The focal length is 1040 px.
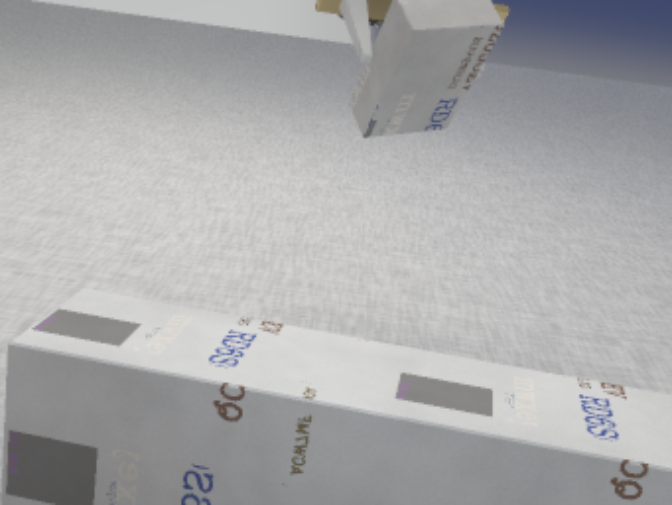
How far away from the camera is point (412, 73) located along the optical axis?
2.148 feet

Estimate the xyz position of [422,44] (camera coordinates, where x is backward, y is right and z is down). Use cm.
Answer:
(-63.3, 5.1, -12.3)

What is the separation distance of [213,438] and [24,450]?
0.065m

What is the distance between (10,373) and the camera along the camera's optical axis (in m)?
0.327

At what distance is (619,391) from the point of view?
36.1 cm

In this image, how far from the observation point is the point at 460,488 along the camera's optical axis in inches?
12.41

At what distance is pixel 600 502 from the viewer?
31.0 cm

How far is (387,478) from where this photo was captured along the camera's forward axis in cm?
31.8

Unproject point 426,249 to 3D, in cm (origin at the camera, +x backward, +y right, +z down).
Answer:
(-122.4, 10.5, -0.3)

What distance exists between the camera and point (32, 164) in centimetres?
137.0

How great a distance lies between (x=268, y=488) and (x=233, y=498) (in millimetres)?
12

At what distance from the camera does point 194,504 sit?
0.329 metres
